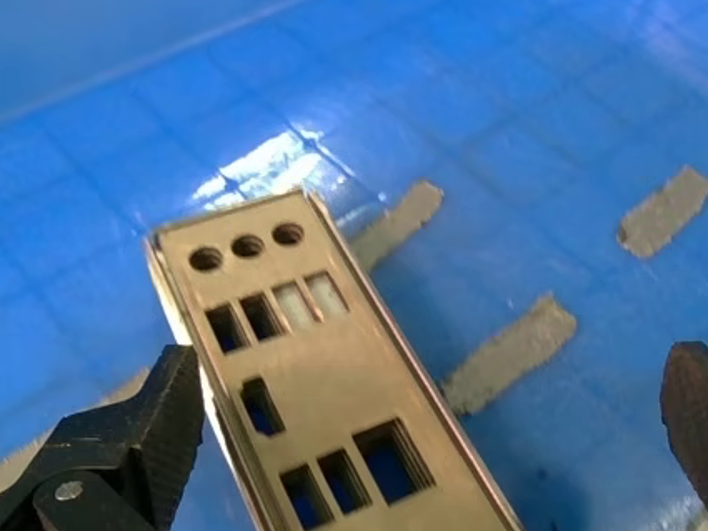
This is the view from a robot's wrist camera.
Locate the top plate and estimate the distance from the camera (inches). x=337, y=460, 6.4 inches
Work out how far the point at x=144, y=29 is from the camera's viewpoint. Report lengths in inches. about 10.5 inches
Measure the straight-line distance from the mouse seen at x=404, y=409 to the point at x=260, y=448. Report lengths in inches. I can't tell, because I don't see any mouse.
